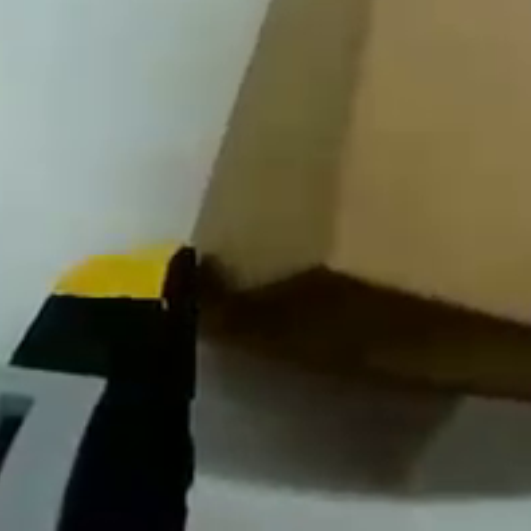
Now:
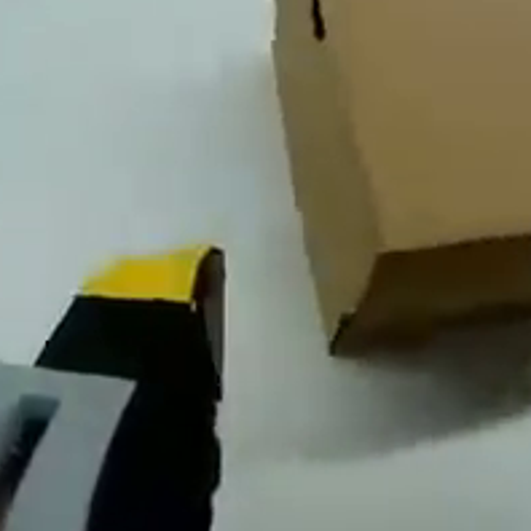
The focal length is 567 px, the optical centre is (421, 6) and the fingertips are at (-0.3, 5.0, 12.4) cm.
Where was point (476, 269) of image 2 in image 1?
[414, 328]
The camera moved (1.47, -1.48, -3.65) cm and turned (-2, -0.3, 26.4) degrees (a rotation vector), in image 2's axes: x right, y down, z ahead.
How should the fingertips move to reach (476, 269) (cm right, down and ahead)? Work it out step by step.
Match in image 1: (414, 328)
Lens distortion: too large to triangulate
Depth ≈ 13.5 cm
Right of the camera ≈ 1.4 cm
Down from the camera ≈ 6.8 cm
From the fingertips = (right, down, depth) - fingertips = (1.4, 6.8, 13.5) - (-0.3, 5.0, 12.4) = (1.7, 1.8, 1.1) cm
Between the fingers? maybe
